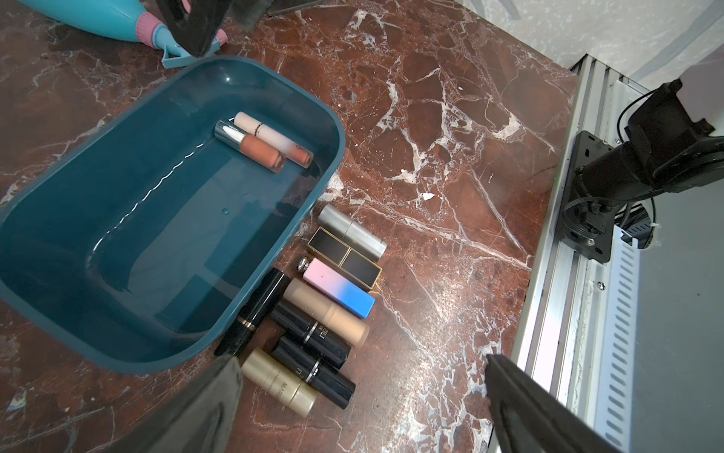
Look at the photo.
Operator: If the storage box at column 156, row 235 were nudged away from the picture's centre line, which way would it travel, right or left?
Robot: left
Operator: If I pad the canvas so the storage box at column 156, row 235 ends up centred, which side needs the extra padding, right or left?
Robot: left
